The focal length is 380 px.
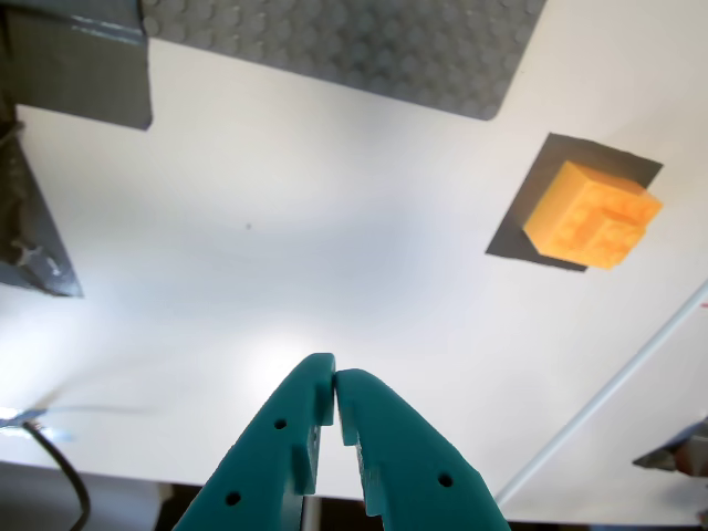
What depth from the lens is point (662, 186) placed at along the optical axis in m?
0.146

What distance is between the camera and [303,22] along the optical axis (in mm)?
110

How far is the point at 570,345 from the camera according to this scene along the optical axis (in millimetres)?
200

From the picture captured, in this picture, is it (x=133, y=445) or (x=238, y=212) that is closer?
(x=238, y=212)

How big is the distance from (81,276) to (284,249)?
9.2cm

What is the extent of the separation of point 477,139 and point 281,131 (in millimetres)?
68

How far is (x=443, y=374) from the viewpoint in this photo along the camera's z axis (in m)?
0.214

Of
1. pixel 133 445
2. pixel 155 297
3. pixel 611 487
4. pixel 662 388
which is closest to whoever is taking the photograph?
pixel 155 297

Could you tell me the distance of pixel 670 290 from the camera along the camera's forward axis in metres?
0.177

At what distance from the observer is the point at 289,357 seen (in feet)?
0.672

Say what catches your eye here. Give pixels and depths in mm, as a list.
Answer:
- orange Lego brick (592, 214): 132 mm

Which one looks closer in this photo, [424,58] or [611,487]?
[424,58]

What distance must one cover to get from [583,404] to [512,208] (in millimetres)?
151

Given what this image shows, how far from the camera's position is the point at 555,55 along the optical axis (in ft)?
0.392

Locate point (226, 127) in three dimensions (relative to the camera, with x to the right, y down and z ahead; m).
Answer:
(-0.044, -0.046, 0.131)

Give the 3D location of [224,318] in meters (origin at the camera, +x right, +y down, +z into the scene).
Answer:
(-0.064, 0.027, 0.186)

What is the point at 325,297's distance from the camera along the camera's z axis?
0.179 meters

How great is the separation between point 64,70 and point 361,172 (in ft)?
0.322
